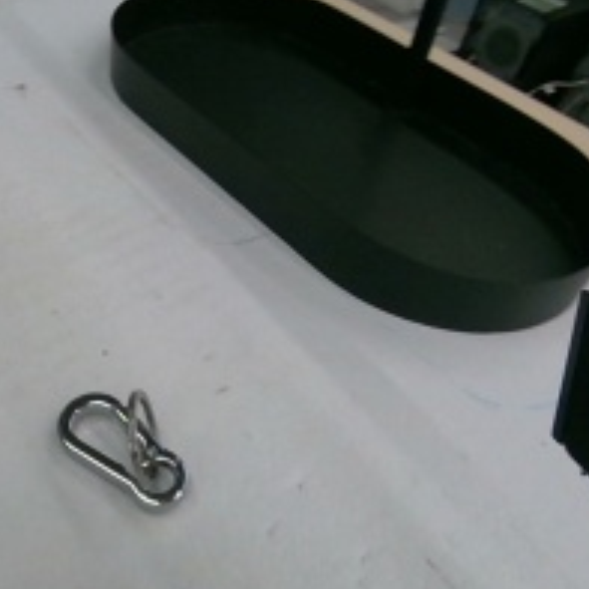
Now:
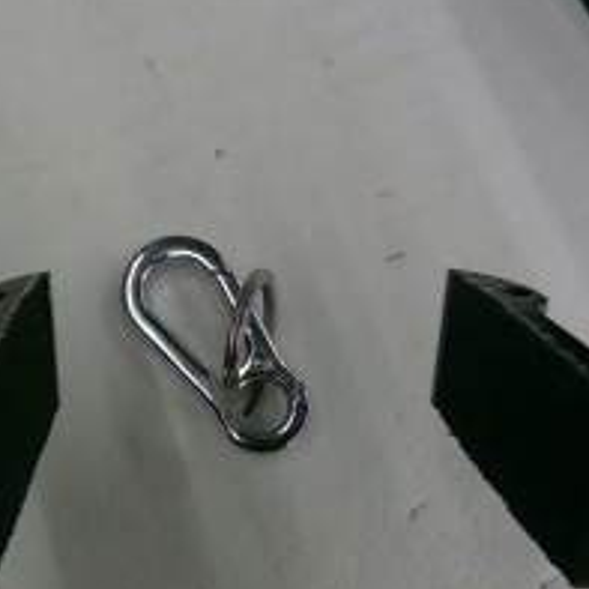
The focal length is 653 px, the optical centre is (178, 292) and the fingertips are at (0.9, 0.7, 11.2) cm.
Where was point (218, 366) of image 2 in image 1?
[127, 462]
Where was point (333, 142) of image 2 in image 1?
[171, 336]
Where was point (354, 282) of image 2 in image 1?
[200, 407]
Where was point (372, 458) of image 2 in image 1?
[236, 503]
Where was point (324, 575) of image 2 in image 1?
[223, 582]
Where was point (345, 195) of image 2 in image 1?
[185, 362]
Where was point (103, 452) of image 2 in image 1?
[61, 533]
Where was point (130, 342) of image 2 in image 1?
[69, 464]
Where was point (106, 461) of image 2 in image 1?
[63, 538]
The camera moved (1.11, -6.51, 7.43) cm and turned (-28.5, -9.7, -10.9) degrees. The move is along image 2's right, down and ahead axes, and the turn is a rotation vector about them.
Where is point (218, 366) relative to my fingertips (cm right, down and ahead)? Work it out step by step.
Same point in image 1: (127, 462)
Lens distortion: small
Without the rotation = (127, 462) rotated by (28.5, 9.7, 10.9) degrees = (240, 130)
Parallax in y = 130 - 366 = -236 px
Pixels from centre = 130 - 292 = -162 px
Depth = (focal length × move down - pixels from centre × move ahead) / parallax = (653 × (-6.51) - (-162) × 7.43) / (-236) = (-4251.03 - (-1203.66)) / (-236) = -3047.37 / (-236) = 12.9 cm
Right of the camera = (x - centre x) × depth / focal length = (218 - 178) × 12.9 / 653 = 0.8 cm
Down from the camera = (y - centre y) × depth / focal length = (366 - 292) × 12.9 / 653 = 1.5 cm
From the fingertips = (right, down, depth) - fingertips = (0.8, 1.5, 12.9) - (0.9, 0.7, 11.2) = (-0.1, 0.8, 1.7) cm
Between the fingers? maybe
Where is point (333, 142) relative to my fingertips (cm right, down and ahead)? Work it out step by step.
Same point in image 1: (171, 336)
Lens distortion: small
Without the rotation = (171, 336) rotated by (28.5, 9.7, 10.9) degrees = (314, 1)
Parallax in y = 1 - 142 = -141 px
Pixels from centre = 1 - 292 = -291 px
Depth = (focal length × move down - pixels from centre × move ahead) / parallax = (653 × (-6.51) - (-291) × 7.43) / (-141) = (-4251.03 - (-2162.13)) / (-141) = -2088.9 / (-141) = 14.8 cm
Right of the camera = (x - centre x) × depth / focal length = (333 - 178) × 14.8 / 653 = 3.5 cm
Down from the camera = (y - centre y) × depth / focal length = (142 - 292) × 14.8 / 653 = -3.4 cm
From the fingertips = (right, down, depth) - fingertips = (3.5, -3.4, 14.8) - (0.9, 0.7, 11.2) = (2.6, -4.1, 3.6) cm
Between the fingers? no
